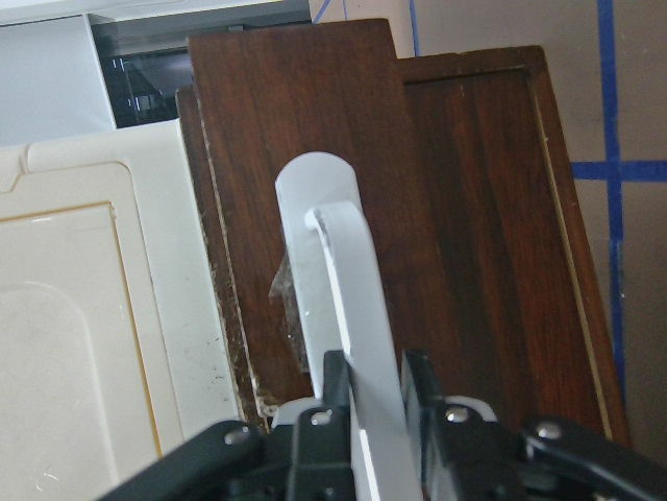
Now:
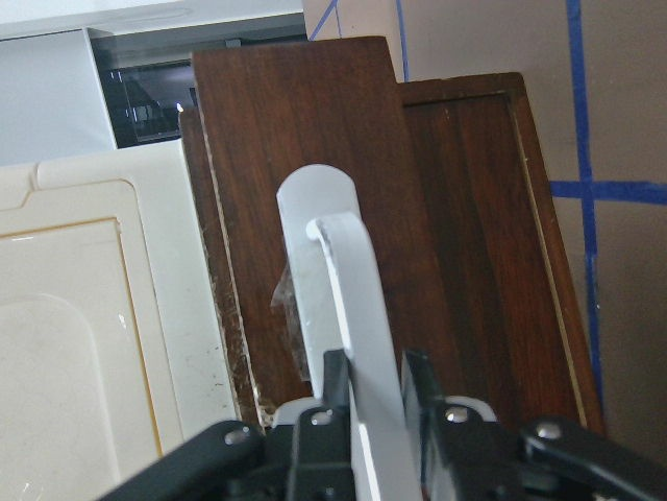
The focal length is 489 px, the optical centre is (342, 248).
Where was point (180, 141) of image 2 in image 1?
[178, 121]
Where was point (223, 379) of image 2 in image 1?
[224, 371]
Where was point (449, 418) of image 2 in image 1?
on the gripper
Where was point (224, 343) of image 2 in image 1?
[225, 334]
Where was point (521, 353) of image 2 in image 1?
[540, 344]
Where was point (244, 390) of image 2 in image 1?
[246, 384]
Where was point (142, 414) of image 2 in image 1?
[140, 409]
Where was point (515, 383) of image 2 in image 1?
[533, 376]
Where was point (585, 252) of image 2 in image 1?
[609, 237]
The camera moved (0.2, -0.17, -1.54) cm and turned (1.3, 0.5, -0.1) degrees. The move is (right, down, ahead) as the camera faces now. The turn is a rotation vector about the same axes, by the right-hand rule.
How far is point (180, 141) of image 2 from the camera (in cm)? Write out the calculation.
Same point in image 1: (178, 121)
Lens distortion: small
Without the rotation = (178, 121) rotated by (-1.3, -0.5, 0.1) degrees = (174, 132)
Parallax in y = 132 - 141 = -9 px, too small to triangulate
Depth ~ 26.6 cm
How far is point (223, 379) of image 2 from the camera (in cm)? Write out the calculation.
Same point in image 1: (224, 371)
Lens distortion: small
Without the rotation = (224, 371) rotated by (-1.3, -0.5, 0.1) degrees = (219, 383)
Parallax in x = 219 - 223 = -4 px, too small to triangulate
Depth ~ 25.7 cm
